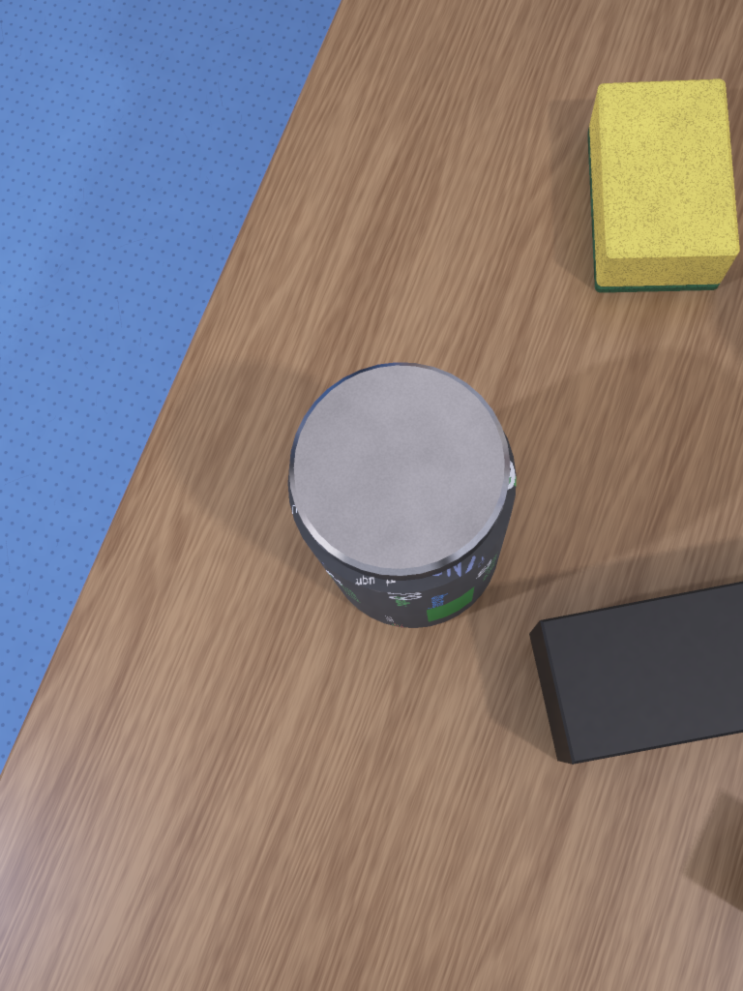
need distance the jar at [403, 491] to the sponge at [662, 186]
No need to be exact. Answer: 0.23 metres
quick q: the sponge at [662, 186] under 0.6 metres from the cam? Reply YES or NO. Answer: YES
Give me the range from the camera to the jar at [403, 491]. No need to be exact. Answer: 0.33 metres
